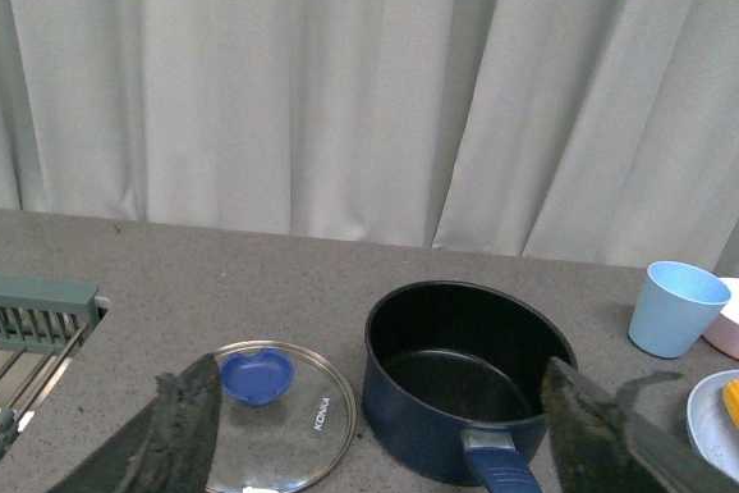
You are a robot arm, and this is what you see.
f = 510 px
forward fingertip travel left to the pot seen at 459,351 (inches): 13.2
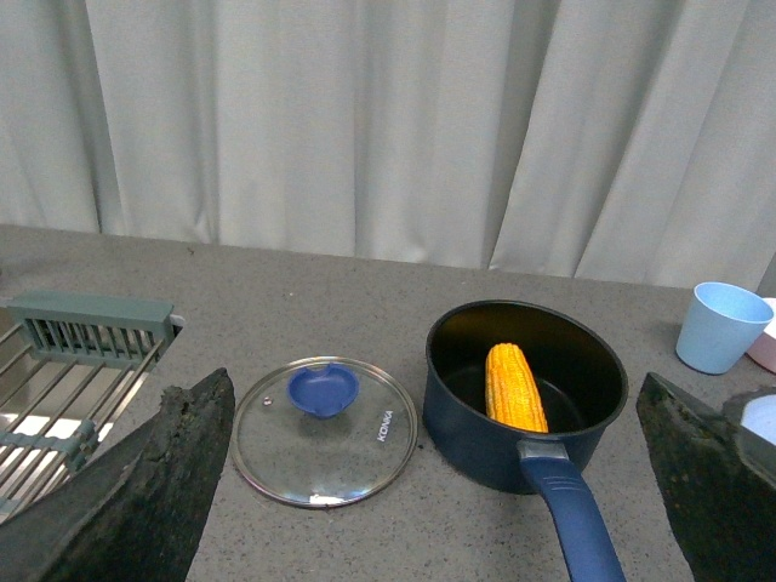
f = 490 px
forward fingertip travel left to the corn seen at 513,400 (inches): 9.2
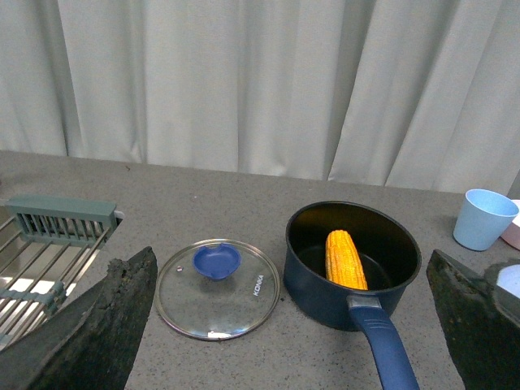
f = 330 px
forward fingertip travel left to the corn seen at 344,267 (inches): 9.2
